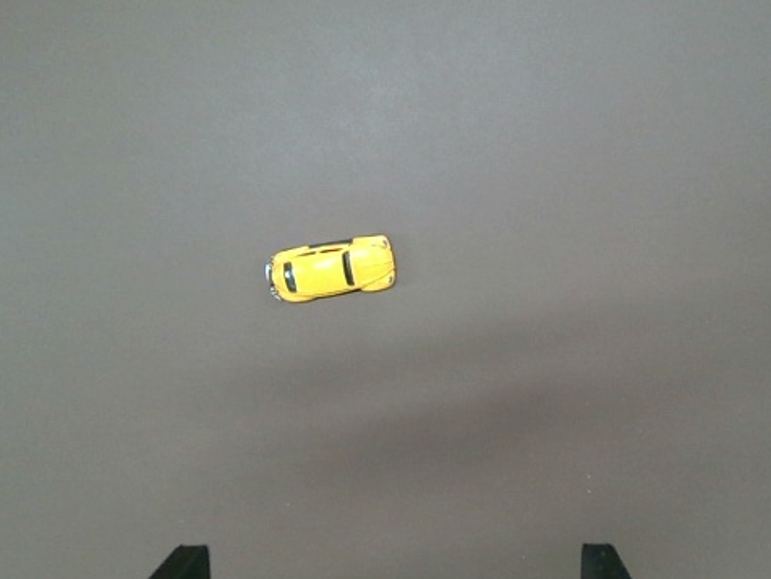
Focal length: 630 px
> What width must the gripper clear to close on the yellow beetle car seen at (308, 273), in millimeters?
45 millimeters.
